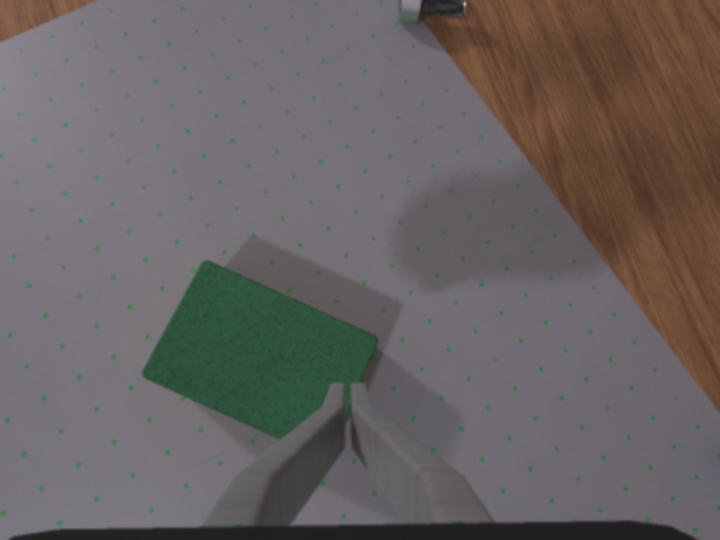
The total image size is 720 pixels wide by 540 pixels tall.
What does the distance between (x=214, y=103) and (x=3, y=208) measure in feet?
0.44

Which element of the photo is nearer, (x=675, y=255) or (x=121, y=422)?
(x=121, y=422)

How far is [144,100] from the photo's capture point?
282 mm

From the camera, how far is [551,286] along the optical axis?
28.0cm

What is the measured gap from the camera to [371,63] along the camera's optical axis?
303 mm

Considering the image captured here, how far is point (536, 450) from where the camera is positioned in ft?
0.84

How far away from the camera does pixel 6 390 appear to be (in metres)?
0.24

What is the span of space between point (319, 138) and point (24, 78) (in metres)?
0.18

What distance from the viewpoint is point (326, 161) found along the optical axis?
284 mm

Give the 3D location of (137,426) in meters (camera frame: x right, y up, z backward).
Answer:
(-0.117, -0.082, -0.241)

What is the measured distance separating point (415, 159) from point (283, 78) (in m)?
0.10

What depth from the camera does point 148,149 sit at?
0.28 m

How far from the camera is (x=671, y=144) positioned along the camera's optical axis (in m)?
0.31

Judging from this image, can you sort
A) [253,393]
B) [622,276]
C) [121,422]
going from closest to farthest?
[253,393] → [121,422] → [622,276]

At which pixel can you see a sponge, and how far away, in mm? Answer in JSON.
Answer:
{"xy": [256, 352], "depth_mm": 221}

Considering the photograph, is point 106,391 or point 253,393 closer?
point 253,393

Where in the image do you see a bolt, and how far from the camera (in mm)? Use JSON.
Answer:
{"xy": [431, 9], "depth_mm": 302}

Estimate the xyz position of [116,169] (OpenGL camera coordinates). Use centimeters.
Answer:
(-14.4, 5.9, -27.1)

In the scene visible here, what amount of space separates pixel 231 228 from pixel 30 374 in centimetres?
12.9
